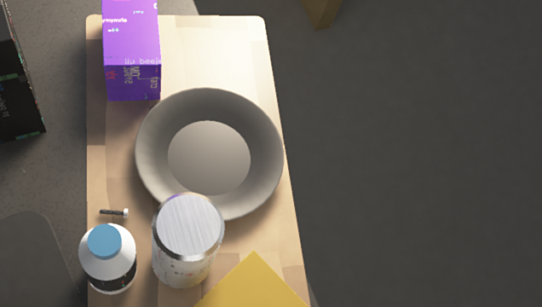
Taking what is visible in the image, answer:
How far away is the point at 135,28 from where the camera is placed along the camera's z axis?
0.626 metres

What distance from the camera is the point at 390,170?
171.6 cm

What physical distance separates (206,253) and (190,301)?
12.2cm

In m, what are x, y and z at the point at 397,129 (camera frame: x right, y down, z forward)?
(0.409, -0.078, 1.790)

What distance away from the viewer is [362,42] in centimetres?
192.1

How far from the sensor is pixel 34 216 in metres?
0.575

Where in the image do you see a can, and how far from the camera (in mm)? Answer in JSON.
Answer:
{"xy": [185, 239], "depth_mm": 483}

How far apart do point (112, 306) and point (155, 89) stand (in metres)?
0.256

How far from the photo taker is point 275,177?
25.26 inches

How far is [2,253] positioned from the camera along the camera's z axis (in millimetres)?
551

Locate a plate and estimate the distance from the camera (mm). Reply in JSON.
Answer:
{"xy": [210, 150], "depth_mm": 658}

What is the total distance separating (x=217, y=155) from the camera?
0.657m

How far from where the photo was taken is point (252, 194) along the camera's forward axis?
63.3 cm

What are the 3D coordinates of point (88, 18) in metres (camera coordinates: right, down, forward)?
(-0.239, -0.176, 0.710)

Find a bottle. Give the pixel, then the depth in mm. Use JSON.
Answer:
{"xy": [108, 258], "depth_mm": 484}
